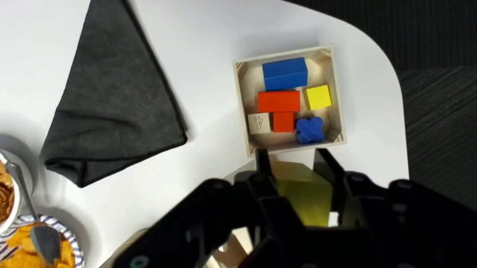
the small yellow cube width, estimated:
3.4cm
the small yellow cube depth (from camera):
38.7cm
